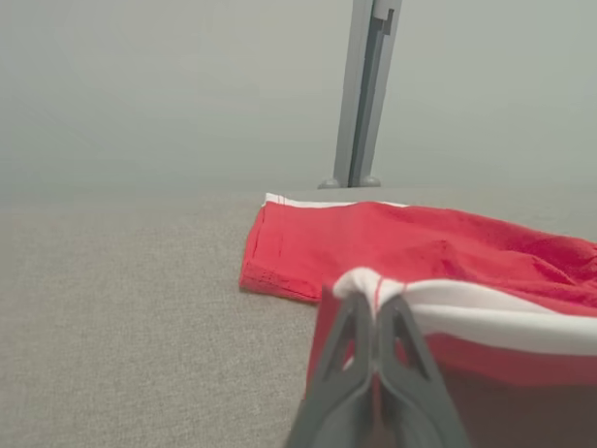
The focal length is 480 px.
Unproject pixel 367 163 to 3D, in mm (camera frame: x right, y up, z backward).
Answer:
(115, 99, -786)

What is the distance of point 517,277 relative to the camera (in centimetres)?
32.4

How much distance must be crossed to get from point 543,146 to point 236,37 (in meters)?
0.58

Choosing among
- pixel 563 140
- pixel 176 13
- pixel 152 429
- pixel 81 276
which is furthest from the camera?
pixel 563 140

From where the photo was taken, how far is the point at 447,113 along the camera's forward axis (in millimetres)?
769

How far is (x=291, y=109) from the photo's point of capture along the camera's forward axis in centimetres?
70.1

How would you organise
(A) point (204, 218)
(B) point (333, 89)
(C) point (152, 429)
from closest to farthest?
(C) point (152, 429) < (A) point (204, 218) < (B) point (333, 89)

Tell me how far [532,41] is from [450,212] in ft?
1.68

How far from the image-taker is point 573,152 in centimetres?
86.7

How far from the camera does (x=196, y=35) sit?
2.031 ft

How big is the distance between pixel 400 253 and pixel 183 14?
0.43 meters

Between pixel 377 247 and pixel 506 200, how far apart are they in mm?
228

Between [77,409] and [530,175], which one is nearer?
[77,409]

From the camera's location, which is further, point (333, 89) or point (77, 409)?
point (333, 89)

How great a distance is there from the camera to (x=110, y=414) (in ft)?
0.78

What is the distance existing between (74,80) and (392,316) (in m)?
0.62

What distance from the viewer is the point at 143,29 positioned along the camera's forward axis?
1.971 ft

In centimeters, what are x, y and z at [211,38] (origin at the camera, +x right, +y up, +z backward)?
(-10.5, 23.0, -62.5)

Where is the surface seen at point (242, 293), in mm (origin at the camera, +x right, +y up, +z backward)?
(-35, -45, -318)

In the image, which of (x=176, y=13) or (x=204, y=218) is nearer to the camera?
(x=204, y=218)

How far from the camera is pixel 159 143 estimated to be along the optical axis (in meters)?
0.68

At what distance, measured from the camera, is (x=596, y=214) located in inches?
19.15

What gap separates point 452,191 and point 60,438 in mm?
411
